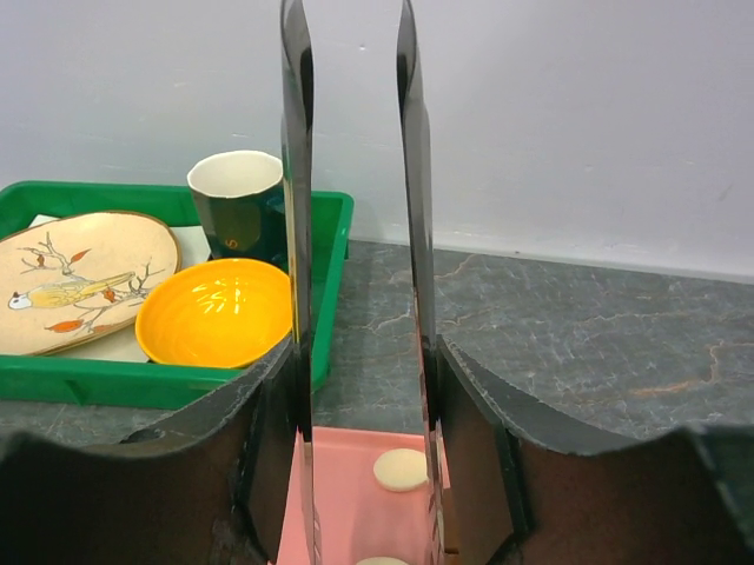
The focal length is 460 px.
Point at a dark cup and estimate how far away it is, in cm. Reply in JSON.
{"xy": [237, 206], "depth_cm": 38.0}
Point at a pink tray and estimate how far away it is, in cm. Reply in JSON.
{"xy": [355, 507], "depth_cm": 29.8}
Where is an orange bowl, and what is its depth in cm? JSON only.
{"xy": [213, 311], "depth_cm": 38.5}
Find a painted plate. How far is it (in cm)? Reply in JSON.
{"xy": [71, 277], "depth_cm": 43.3}
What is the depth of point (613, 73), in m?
0.41
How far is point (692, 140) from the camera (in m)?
0.43
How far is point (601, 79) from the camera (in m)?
0.41
